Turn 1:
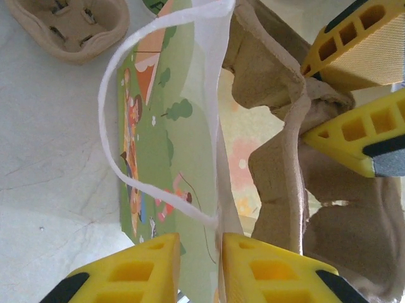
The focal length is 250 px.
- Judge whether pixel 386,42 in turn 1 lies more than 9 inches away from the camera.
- no
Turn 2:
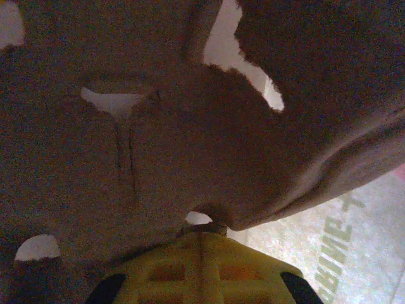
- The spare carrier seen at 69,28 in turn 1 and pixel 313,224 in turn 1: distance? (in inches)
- ~13.1 inches
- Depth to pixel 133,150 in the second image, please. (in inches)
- ~2.9 inches
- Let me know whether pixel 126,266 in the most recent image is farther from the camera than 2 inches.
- yes
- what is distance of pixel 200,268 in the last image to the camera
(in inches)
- ~2.6 inches
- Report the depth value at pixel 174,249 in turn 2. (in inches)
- ~3.0 inches
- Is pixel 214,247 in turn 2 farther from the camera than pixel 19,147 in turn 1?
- no
